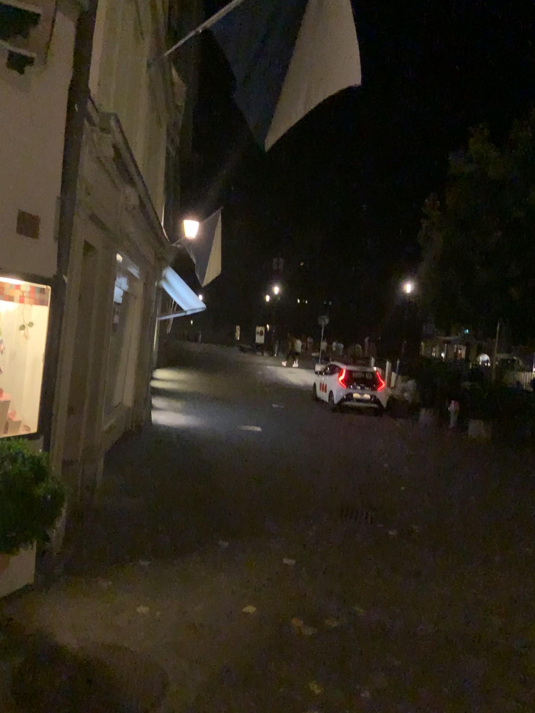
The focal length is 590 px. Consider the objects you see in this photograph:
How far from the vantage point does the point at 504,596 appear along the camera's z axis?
14.3 ft

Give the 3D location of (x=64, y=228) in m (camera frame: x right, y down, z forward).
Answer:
(-1.29, -0.77, 3.78)

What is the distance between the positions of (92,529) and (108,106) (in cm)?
343

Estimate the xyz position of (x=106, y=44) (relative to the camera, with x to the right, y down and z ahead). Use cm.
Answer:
(-124, -234, 457)

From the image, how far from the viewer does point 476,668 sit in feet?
10.8

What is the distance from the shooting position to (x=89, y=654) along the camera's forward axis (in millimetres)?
2967

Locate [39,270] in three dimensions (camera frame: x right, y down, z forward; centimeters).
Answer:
(-138, -48, 360)

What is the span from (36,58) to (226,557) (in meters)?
3.63

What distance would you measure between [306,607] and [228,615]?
547 mm

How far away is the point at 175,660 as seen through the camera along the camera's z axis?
9.91ft

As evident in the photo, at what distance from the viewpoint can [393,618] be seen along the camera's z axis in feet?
12.5

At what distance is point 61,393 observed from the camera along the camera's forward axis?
428 centimetres

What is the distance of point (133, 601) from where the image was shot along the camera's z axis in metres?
3.65

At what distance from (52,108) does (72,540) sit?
3.13m

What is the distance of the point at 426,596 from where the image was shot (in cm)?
422

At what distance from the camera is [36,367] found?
12.2 feet
